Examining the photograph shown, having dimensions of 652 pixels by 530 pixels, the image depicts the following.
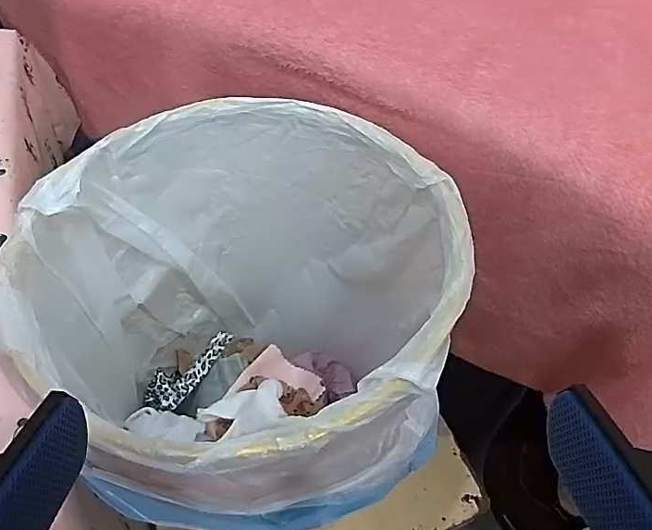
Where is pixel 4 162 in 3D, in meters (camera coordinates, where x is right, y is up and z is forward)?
(-0.223, 0.069, 0.348)

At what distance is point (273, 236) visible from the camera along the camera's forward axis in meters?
0.428

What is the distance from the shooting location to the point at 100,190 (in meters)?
0.329

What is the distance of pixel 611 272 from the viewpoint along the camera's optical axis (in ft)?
0.990

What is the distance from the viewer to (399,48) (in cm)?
36.6

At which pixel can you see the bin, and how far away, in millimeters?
(445, 258), 280 millimeters

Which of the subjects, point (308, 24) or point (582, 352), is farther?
point (308, 24)

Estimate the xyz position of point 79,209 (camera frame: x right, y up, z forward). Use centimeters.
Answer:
(-14.0, 3.1, 30.4)

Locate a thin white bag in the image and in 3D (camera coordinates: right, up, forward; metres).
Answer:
(130, 230), at (-0.128, 0.022, 0.361)

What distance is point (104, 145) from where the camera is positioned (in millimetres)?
324

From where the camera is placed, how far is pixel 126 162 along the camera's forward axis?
0.342 metres

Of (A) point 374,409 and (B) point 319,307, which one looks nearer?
(A) point 374,409

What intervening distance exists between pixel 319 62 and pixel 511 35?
0.147 metres

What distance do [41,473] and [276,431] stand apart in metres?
0.129

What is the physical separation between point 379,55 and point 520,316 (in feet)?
0.647

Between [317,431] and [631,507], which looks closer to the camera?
[631,507]

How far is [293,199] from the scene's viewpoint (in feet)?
1.315

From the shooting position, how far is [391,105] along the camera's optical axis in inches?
13.82

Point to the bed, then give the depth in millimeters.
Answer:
(500, 55), 365 millimeters

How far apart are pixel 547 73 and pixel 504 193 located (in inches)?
3.87

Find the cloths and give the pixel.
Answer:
(223,392)
